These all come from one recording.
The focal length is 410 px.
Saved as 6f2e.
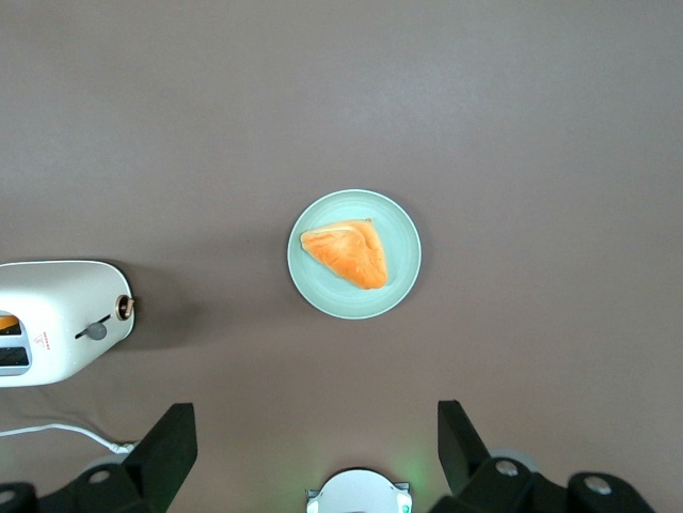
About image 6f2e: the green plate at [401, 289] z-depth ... 63 centimetres
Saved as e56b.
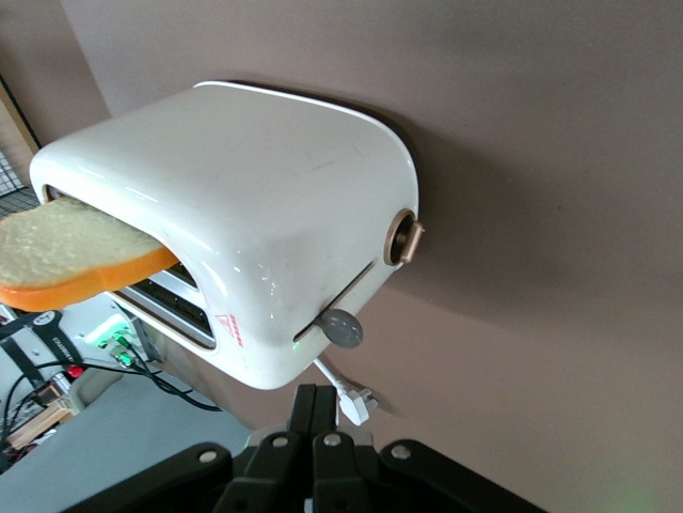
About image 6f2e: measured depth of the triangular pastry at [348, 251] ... 59 centimetres
